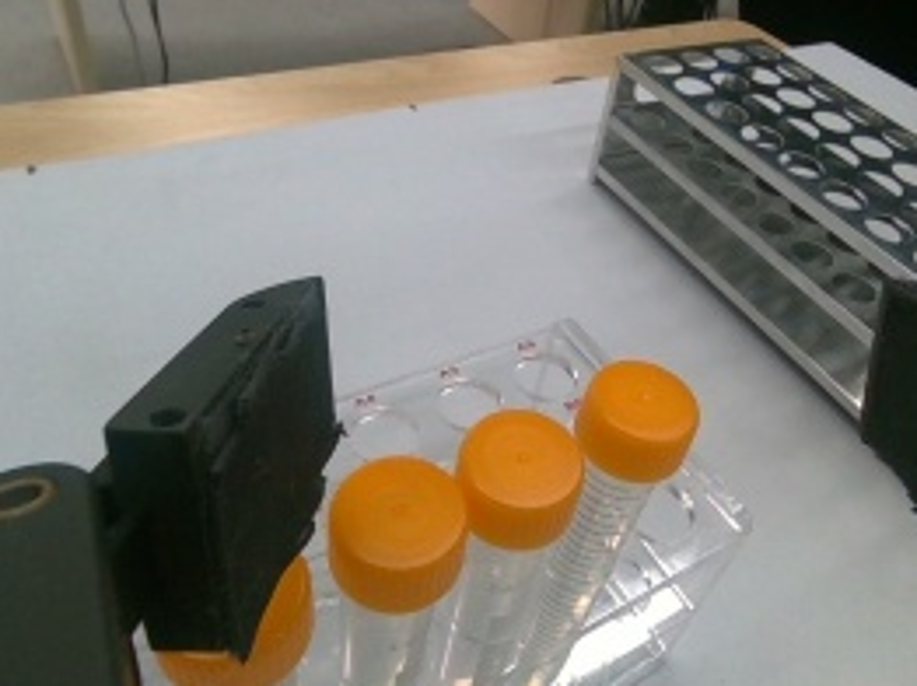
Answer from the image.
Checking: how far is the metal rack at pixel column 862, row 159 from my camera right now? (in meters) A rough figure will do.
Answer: 0.32 meters from the camera.
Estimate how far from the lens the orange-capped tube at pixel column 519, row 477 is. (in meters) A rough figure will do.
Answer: It's 0.12 meters away.
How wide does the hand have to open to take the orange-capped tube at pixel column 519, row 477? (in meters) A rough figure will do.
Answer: Something like 0.02 meters.
